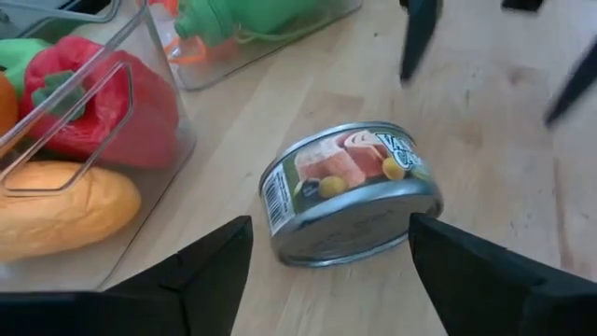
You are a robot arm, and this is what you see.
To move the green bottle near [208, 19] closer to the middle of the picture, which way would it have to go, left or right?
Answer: right
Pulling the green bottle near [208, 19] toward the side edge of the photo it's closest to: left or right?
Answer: left
